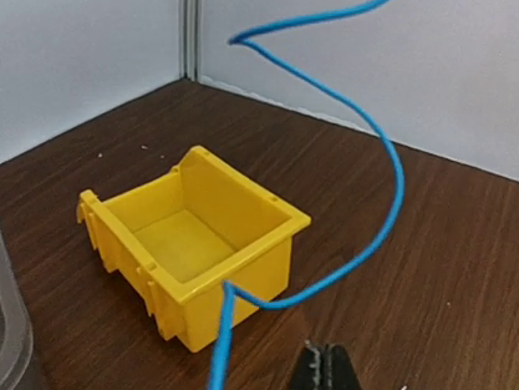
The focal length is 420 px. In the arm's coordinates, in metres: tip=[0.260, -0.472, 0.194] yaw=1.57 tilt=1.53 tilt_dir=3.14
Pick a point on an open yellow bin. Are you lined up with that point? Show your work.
Open yellow bin: at (253, 271)
Spot straight below the gripper: below the picture
Offset right in the picture ≈ -0.038 m
Offset up in the picture ≈ 0.154 m
Picture right, in the arm's axes = (cos(yaw), sin(yaw)) = (cos(1.57), sin(1.57)) = (0.001, 1.000)
Picture up, in the arm's axes = (-sin(yaw), cos(yaw)) = (-1.000, 0.001)
Move = offset right × picture right + offset up × picture up = -0.038 × (0.001, 1.000) + 0.154 × (-1.000, 0.001) = (-0.154, -0.038) m
Target = tip + move = (0.260, -0.472) + (-0.154, -0.038) = (0.106, -0.510) m
Distance to move = √((-0.154)² + (-0.038)²) = 0.159 m
Lined up (within 0.02 m)? 0.159 ≥ 0.02, so no
